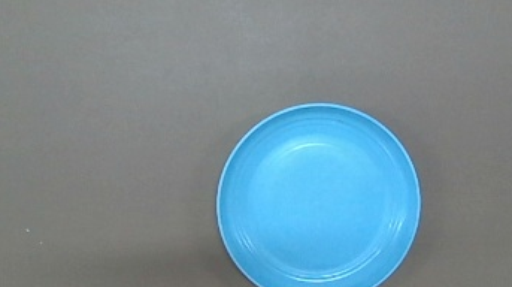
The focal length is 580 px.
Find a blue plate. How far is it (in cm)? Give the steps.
Location: (317, 196)
Endpoints: (247, 276), (390, 132)
Apparent size = sqrt((390 - 247)^2 + (276 - 132)^2) = 203 px
Actual size ≈ 19.7 cm
Depth = focal length * actual size / apparent size = 580 * 19.7 / 203 = 56.3 cm
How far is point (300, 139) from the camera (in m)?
0.57
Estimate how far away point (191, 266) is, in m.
0.59
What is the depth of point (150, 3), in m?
0.56
